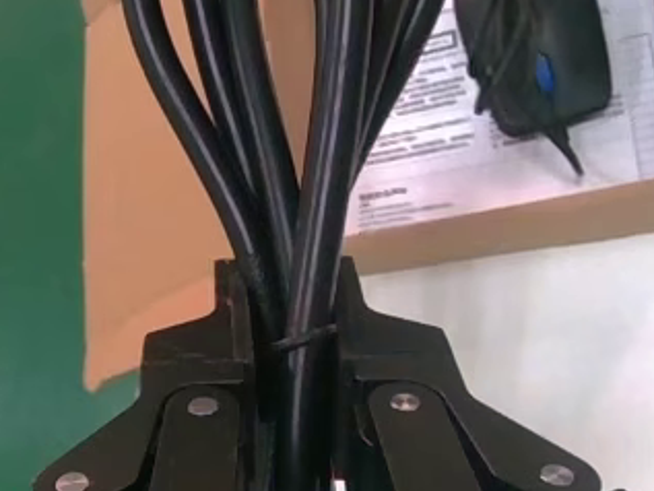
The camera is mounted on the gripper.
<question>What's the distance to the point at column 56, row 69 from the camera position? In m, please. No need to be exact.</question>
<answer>1.60 m from the camera.</answer>
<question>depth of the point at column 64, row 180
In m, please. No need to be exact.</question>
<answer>Around 1.53 m.</answer>
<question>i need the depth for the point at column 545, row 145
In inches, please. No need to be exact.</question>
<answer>The point at column 545, row 145 sits about 17 in away.</answer>
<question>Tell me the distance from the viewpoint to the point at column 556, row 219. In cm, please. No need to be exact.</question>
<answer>The camera is 40 cm from the point at column 556, row 219.</answer>
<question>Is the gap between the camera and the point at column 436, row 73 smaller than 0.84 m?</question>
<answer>yep</answer>
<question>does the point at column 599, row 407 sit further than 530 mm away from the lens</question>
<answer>nope</answer>
